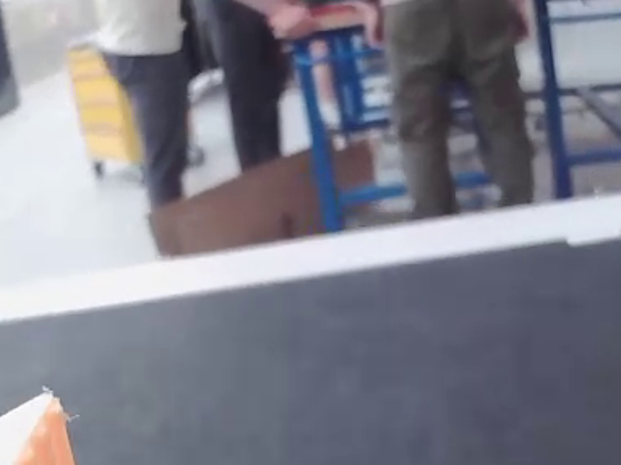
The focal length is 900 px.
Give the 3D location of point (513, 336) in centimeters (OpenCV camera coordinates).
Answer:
(17.8, 9.1, 77.1)

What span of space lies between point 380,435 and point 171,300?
0.429 metres

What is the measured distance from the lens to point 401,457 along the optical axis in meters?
0.623

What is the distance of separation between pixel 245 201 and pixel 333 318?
202.6 centimetres

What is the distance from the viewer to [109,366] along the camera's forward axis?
2.861 ft

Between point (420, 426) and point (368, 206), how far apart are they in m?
2.580

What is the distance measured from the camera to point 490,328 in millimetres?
797

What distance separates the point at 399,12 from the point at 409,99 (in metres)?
0.250

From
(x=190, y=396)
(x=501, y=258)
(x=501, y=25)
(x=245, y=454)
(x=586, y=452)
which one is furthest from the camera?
(x=501, y=25)

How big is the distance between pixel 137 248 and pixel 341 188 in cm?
80.7

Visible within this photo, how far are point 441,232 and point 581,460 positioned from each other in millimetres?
523

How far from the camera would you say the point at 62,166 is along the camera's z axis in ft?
16.395

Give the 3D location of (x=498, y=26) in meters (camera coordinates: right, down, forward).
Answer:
(0.496, -0.560, 2.308)

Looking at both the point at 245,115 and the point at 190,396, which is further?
the point at 245,115

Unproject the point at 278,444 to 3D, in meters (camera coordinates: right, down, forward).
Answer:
(-0.026, 0.162, 0.671)

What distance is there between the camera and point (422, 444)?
24.96 inches

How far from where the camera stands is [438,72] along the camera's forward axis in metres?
2.369

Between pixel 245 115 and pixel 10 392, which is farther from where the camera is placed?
pixel 245 115

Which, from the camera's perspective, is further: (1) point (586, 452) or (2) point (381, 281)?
(2) point (381, 281)

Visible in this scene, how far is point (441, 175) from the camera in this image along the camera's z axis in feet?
8.161

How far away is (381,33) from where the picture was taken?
242.3cm

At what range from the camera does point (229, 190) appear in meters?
2.834

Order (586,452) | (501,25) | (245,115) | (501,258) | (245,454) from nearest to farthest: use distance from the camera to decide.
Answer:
(586,452), (245,454), (501,258), (501,25), (245,115)
